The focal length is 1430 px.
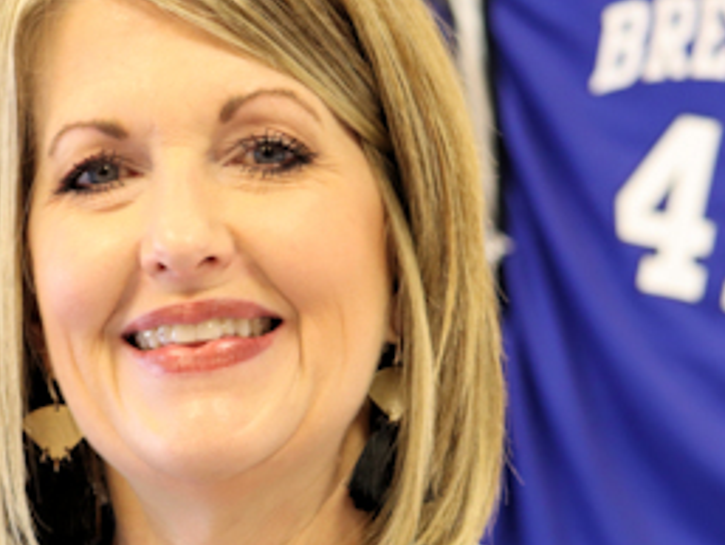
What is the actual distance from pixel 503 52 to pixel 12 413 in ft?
4.38

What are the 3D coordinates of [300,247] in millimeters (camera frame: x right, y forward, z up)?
(-43, 997, 17)

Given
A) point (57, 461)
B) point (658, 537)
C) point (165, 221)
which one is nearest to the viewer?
point (165, 221)

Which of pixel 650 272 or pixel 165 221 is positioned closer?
pixel 165 221

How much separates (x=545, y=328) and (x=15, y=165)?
128 cm

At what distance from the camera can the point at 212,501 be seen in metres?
1.04

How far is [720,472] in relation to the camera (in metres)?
2.19

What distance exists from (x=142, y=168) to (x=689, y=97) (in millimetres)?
1394

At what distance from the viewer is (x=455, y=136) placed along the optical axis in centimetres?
110

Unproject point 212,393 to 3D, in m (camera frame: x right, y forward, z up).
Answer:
(-0.10, 0.98, -0.08)

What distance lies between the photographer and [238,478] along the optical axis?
40.3 inches

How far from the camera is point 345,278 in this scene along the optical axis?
3.35 feet

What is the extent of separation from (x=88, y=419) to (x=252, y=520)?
144mm

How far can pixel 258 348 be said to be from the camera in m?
1.00

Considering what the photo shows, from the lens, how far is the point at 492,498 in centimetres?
113

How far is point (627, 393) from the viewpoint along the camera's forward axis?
2.21m

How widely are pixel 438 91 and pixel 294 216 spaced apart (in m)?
0.16

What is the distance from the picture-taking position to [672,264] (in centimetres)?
223

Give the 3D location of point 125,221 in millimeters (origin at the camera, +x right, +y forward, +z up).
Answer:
(-169, 1017, 37)

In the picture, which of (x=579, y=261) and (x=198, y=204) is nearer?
(x=198, y=204)

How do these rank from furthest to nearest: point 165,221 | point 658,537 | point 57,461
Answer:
point 658,537
point 57,461
point 165,221

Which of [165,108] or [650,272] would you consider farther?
[650,272]

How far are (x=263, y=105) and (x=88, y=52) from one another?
14 cm
